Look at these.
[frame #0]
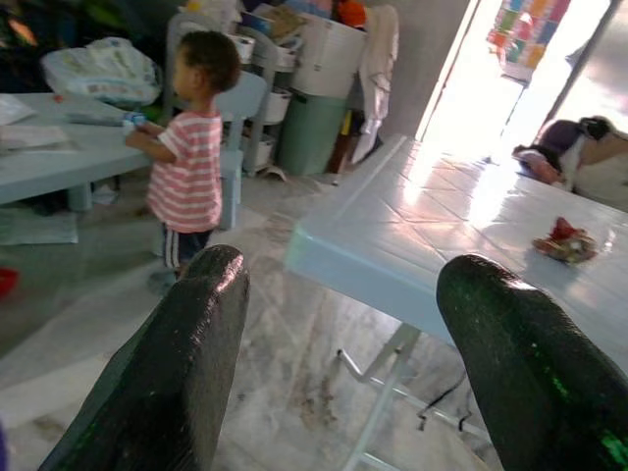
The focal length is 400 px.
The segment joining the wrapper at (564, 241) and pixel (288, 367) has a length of 86 cm.
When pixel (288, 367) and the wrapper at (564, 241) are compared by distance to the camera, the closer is the wrapper at (564, 241).
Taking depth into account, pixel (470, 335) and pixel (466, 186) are 67 cm apart.
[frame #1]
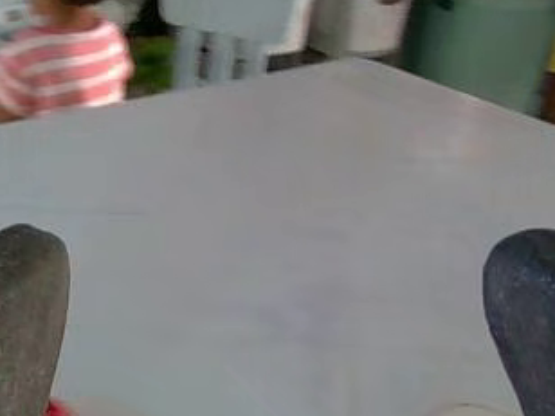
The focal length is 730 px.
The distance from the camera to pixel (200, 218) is 42 cm.
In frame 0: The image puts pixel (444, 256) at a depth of 41 cm.
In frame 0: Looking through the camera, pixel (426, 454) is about 105 cm away.
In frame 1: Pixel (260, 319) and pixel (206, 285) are 4 cm apart.
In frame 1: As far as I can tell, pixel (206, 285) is 36 cm from the camera.
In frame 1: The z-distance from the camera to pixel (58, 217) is 40 cm.
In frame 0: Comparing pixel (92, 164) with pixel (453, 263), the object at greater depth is pixel (92, 164).
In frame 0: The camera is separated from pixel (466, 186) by 70 cm.
